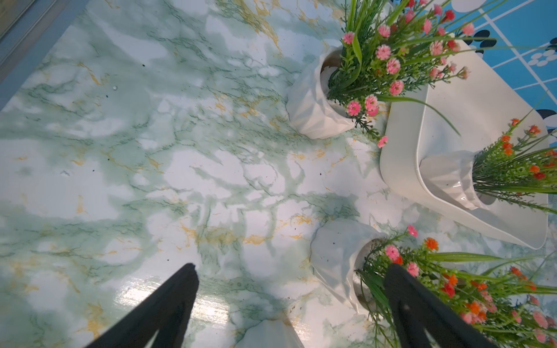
Question: Should an alarm that triggers when the potted gypsophila near (345,80) is right of the gripper in the camera view stay silent?
Answer: no

Question: Hand placement for shoving the seated pink gypsophila near (352,108) away from the gripper: right or left side of it, from the camera's view?
Answer: left

